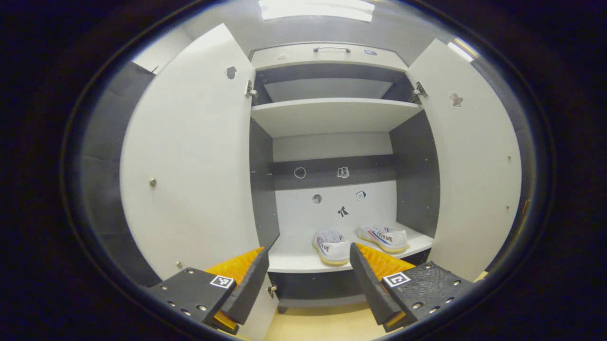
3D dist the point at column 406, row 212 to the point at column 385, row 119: 42.3cm
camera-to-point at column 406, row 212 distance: 49.6cm
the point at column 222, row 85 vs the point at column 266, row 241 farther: the point at column 266, row 241
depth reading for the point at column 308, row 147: 63.3cm
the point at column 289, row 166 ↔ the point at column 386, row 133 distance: 47.7cm
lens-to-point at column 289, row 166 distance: 63.2cm
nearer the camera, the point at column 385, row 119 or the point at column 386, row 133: the point at column 385, row 119
